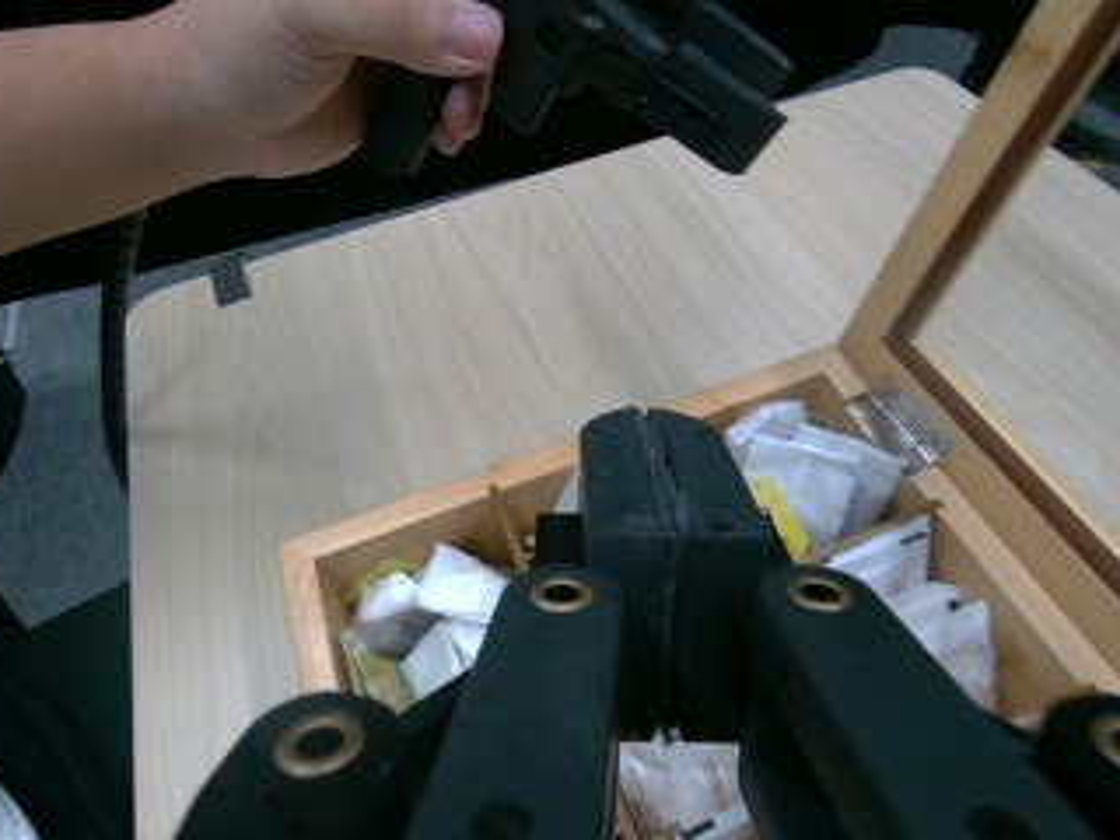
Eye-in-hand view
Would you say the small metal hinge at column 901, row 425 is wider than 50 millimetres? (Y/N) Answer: N
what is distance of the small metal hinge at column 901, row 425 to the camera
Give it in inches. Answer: 11.1 inches
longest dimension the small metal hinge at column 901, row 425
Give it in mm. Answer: 36 millimetres
